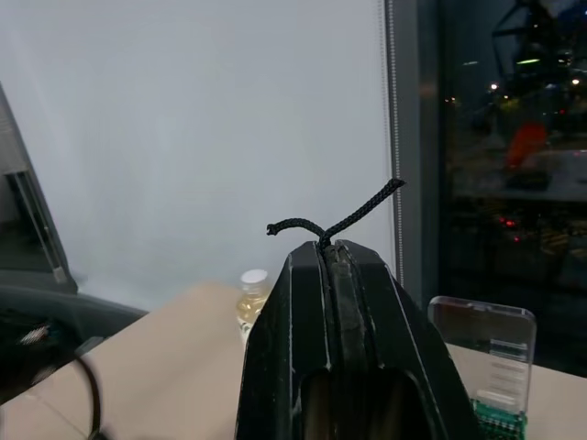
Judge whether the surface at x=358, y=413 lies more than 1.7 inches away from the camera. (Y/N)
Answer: Y
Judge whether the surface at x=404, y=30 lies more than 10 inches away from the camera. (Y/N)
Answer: Y
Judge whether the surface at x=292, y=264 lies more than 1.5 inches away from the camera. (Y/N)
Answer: Y
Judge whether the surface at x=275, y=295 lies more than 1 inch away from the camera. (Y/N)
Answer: Y
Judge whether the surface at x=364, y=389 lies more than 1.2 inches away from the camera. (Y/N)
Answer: Y
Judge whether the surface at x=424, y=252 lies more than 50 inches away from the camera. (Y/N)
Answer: N
